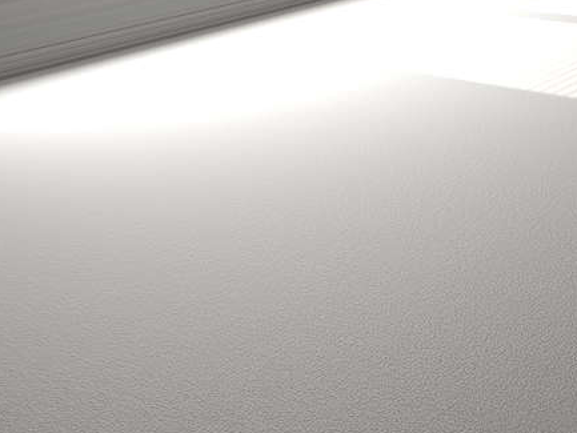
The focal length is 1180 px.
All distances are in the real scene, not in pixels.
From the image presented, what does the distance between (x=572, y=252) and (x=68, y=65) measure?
2884 millimetres

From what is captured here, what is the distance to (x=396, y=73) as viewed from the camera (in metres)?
4.38

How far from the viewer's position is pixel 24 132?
12.4 feet

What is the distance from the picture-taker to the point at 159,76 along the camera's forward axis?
456 cm

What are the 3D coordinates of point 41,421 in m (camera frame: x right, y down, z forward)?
(-0.39, 0.33, 1.89)

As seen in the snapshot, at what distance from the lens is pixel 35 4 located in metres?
4.73

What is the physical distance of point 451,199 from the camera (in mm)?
2908

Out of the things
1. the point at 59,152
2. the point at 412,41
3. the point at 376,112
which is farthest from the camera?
the point at 412,41

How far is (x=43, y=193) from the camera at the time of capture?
3.09 meters

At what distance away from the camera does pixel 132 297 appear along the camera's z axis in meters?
2.37

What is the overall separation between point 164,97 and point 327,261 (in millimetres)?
1802

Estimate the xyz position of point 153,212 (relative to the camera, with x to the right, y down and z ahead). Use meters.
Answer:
(-0.33, -0.01, 2.90)

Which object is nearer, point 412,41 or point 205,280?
point 205,280

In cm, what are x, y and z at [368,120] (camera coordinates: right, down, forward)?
(25, -30, 371)

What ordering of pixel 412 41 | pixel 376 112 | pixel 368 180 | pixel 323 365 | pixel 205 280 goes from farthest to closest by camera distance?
pixel 412 41 > pixel 376 112 > pixel 368 180 > pixel 205 280 > pixel 323 365

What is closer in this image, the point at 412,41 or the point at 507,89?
the point at 507,89

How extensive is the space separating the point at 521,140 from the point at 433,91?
722 mm

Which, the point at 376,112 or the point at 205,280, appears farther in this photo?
the point at 376,112

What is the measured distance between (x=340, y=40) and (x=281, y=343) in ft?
10.4

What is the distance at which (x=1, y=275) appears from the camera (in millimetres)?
2522

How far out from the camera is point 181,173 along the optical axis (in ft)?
10.6

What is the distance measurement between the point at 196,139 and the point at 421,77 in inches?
42.2

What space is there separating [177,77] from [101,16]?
743 mm
